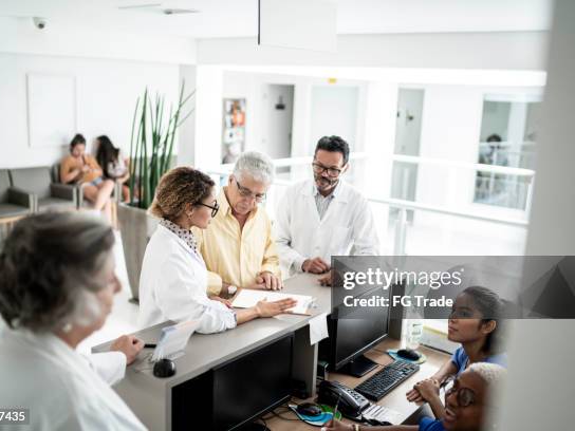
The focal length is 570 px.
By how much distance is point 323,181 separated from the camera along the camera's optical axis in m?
3.07

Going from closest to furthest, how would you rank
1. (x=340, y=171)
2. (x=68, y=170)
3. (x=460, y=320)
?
(x=460, y=320), (x=340, y=171), (x=68, y=170)

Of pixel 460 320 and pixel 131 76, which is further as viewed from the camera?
pixel 131 76

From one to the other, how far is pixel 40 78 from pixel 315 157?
582cm

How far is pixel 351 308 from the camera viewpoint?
8.10 feet

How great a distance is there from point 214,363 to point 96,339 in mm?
3022

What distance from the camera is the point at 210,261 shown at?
2.62 metres

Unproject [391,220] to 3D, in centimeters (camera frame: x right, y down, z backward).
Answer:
(172, 8, -945)

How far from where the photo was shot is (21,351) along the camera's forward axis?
1142 millimetres

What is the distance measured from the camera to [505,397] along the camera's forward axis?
2.61ft

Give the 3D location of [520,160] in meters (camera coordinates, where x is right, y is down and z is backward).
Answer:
(3.89, -0.93, -9.63)

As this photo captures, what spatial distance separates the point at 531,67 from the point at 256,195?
6.97 ft

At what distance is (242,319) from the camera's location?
206cm

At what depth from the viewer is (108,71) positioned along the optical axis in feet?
27.3

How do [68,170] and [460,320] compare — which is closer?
[460,320]

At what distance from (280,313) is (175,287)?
1.48 ft

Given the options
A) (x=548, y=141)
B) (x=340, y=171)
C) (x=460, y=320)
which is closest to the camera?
(x=548, y=141)

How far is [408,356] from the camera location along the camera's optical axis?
108 inches

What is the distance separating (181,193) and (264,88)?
977cm

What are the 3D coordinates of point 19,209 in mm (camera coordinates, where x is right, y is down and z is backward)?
(-3203, -69, -6727)

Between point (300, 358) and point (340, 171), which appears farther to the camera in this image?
point (340, 171)

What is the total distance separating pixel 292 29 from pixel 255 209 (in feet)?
2.87

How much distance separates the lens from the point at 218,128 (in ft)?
19.6
